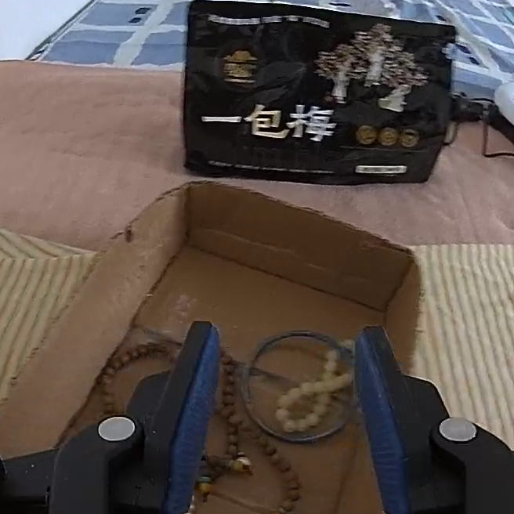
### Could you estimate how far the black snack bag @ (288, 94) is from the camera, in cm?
approximately 39.5 centimetres

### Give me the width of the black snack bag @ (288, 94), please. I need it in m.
approximately 0.151 metres

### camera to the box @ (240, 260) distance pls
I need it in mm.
approximately 339 millimetres

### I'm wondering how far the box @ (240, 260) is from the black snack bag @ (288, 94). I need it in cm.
approximately 14.8 centimetres

